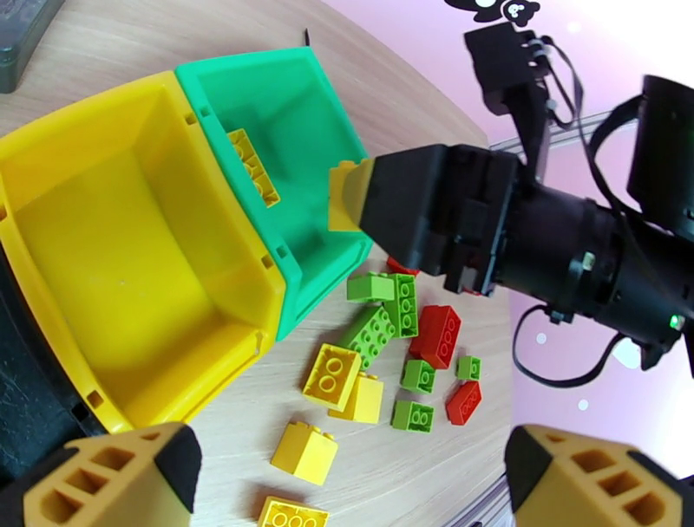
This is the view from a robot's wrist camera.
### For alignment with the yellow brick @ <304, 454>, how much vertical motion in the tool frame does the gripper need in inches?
5.7 down

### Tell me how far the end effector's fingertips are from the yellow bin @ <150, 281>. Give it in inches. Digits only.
7.2

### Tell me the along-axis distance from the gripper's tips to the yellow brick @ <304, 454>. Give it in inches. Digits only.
3.7

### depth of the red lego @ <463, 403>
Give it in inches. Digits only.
17.2

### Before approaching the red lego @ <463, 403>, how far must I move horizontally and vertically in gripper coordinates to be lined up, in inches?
5.8 right; 10.6 down

